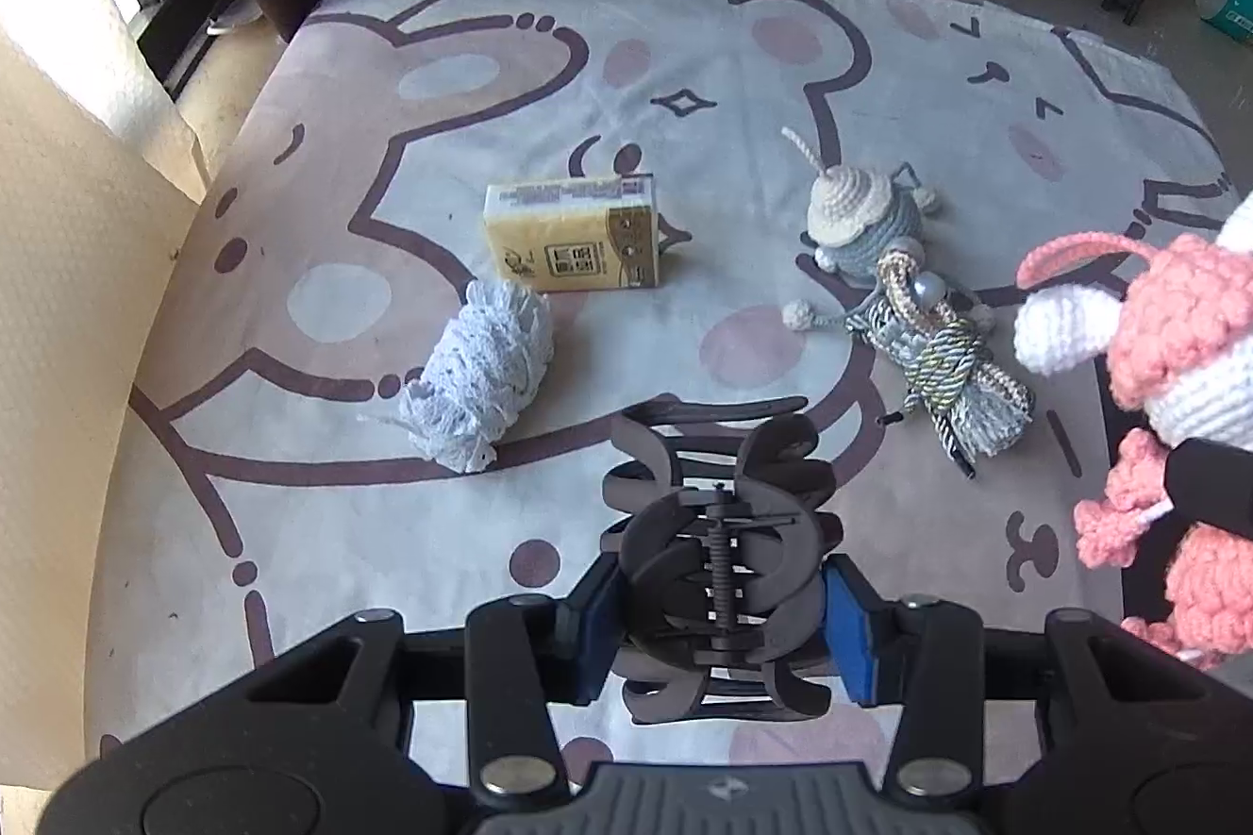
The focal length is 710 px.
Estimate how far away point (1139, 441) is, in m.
0.17
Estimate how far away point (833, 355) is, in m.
0.32
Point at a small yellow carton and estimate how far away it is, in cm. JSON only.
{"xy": [562, 235], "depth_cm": 28.7}
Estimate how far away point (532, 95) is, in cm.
37.9
